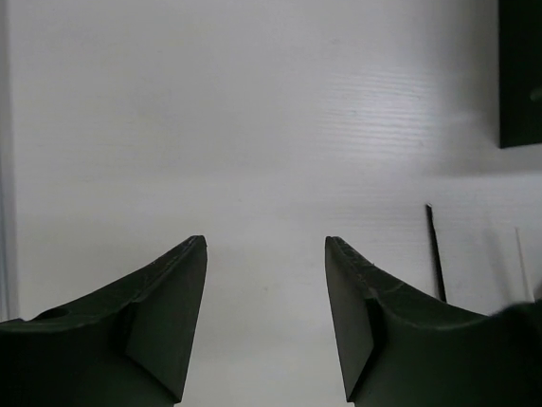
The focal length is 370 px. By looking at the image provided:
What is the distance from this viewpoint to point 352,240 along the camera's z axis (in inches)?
11.13

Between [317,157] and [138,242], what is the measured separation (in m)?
0.15

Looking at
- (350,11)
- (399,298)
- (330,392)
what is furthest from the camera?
(330,392)

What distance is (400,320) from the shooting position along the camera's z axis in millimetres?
63

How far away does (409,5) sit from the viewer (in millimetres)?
269

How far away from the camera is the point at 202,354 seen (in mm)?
294

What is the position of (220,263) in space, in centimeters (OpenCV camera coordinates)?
(-3.9, 4.6, 28.8)

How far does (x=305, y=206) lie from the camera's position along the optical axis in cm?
28.2

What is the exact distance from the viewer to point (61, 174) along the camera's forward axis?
28.9cm

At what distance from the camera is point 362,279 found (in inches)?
3.75

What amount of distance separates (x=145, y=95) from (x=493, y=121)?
263mm

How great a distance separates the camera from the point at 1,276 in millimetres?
315

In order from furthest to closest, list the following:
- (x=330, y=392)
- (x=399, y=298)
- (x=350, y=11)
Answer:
1. (x=330, y=392)
2. (x=350, y=11)
3. (x=399, y=298)

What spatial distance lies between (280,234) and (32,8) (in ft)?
0.83

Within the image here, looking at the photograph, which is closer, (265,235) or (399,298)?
(399,298)

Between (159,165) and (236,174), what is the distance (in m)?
0.06

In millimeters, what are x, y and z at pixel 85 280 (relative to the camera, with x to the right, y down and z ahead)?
(-146, 61, 294)

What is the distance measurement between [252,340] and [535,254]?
22.8 centimetres

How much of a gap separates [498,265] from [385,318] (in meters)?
0.26

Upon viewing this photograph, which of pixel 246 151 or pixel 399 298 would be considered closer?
pixel 399 298

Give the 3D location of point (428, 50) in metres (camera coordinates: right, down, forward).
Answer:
(0.117, -0.113, 0.271)

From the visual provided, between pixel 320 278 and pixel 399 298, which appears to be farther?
pixel 320 278

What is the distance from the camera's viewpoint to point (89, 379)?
0.200 ft
